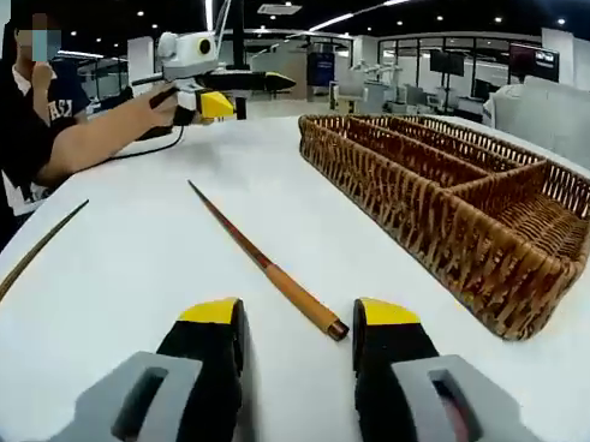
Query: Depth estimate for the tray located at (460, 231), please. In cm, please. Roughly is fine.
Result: 12 centimeters.
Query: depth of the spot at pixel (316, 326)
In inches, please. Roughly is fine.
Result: 5 inches.
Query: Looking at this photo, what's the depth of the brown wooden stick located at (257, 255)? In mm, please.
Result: 162 millimeters.
